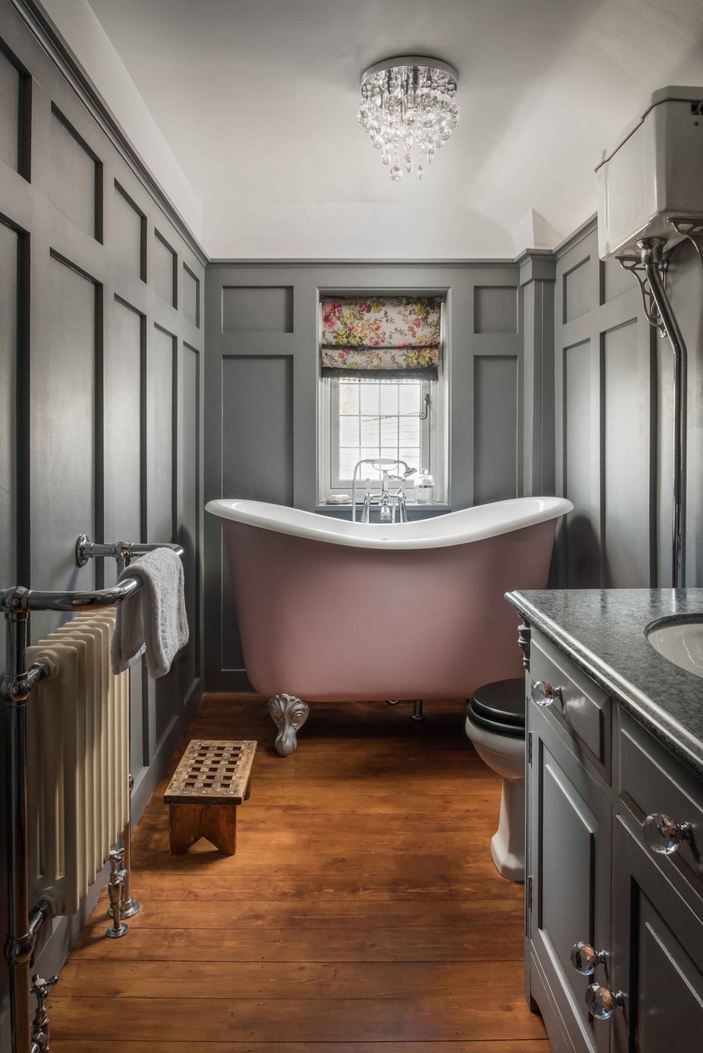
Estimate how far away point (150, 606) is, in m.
1.283
